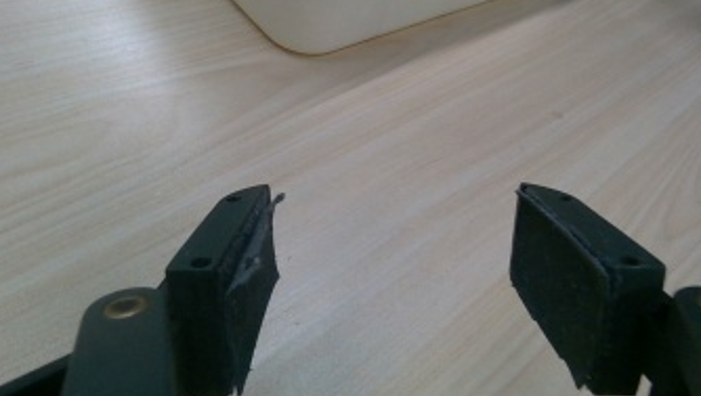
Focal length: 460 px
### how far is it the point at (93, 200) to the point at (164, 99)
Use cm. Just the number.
5.7

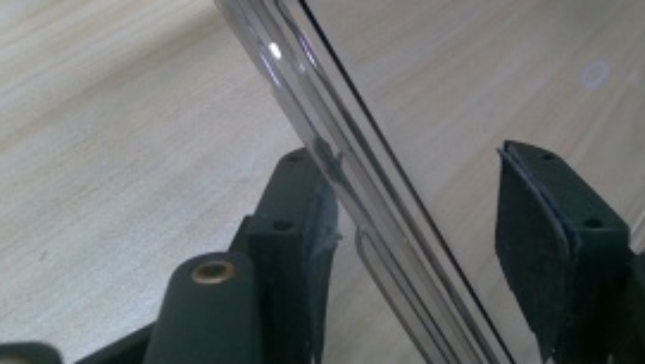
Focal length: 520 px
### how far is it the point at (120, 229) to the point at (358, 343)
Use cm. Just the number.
6.3

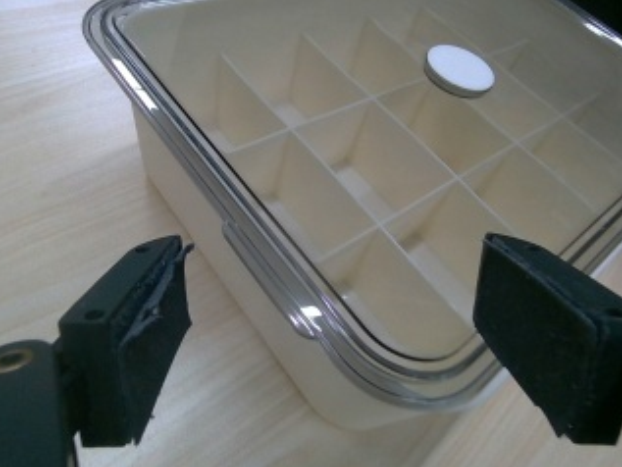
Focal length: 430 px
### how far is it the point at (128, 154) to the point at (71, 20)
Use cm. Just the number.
12.7

